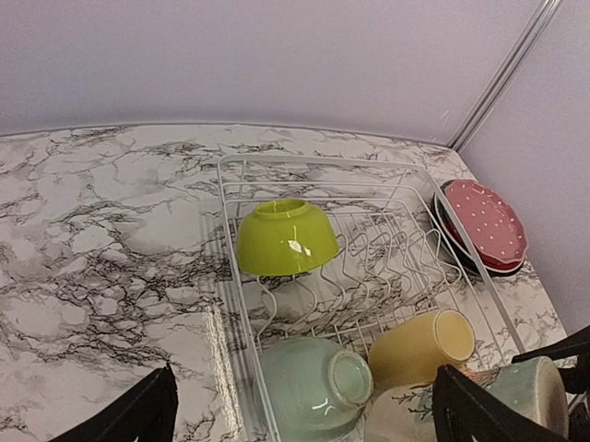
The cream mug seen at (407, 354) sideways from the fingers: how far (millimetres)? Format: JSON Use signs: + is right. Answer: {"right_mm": 101}
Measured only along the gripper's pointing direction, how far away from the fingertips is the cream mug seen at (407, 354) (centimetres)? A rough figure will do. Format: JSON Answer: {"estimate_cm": 13}
